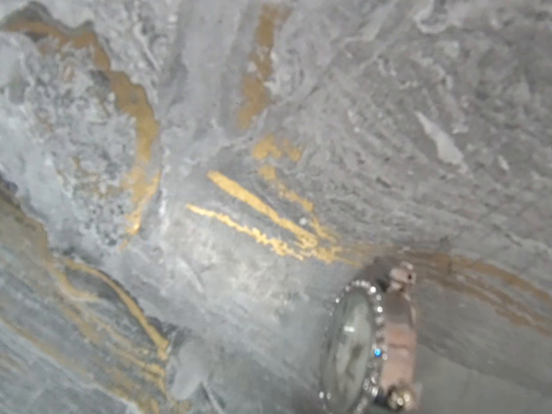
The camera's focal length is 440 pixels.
1. Estimate the camera's range to pixel (85,323). (Unit: inches)
4.3 inches
2. depth from camera for pixel (528,13)
(Unit: inches)
3.0 inches
3. How far from the camera would you say pixel (374,228) is? (Unit: inches)
3.4 inches
